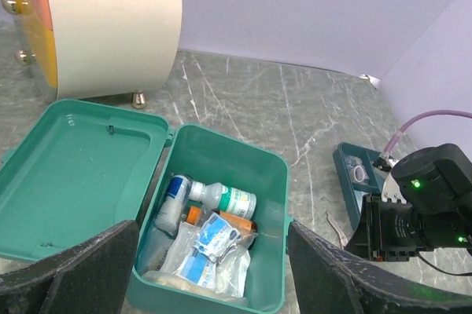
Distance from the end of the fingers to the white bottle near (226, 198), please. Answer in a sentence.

The distance from the fingertips to the white bottle near (226, 198) is 30.3 cm.

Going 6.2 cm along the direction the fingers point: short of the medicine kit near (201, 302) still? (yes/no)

No

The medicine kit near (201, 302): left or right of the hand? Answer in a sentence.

The medicine kit near (201, 302) lies to the gripper's left.

